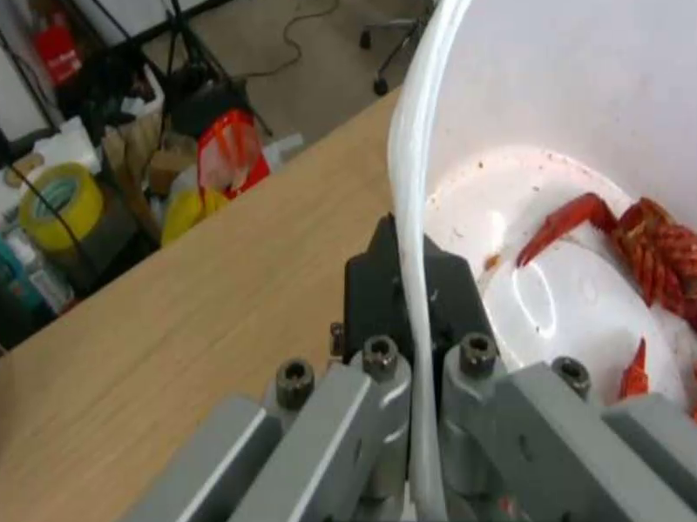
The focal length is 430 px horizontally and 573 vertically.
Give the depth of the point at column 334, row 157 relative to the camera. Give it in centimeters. Around 65.2 cm.
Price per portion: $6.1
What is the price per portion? The price per portion is $6.1.
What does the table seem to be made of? The table seems to be made of light wood.
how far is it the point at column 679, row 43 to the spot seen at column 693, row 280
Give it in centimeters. Around 8.6 cm.
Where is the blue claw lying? The claw is red, not blue; it's in the white container.
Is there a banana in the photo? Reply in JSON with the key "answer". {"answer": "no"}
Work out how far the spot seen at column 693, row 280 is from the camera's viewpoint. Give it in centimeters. Around 20.3 cm.
